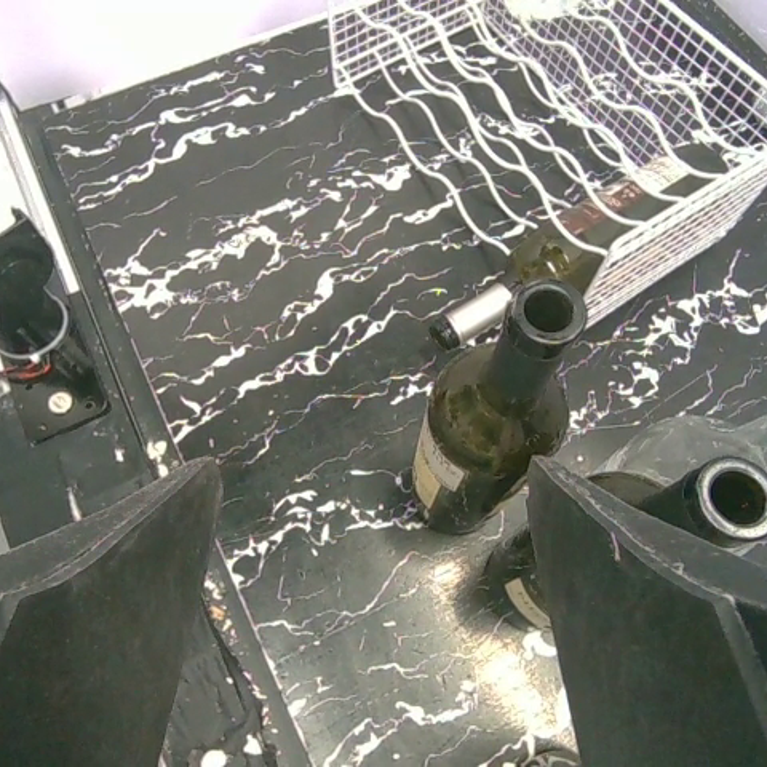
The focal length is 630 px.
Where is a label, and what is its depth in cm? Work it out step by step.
Pixel: (516, 592)
Edge pixels: (510, 582), (542, 628)
Apparent size = sqrt((542 - 510)^2 + (628 - 582)^2) = 56 px
True size: about 3.7 cm
Distance from the camera = focal length * true size / apparent size = 630 * 3.7 / 56 = 41.6 cm
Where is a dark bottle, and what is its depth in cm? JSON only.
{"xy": [726, 502], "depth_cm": 21.9}
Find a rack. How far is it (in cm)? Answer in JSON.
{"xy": [617, 80], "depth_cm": 66.7}
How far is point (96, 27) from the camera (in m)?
0.655
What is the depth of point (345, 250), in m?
0.588
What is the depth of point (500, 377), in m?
0.265
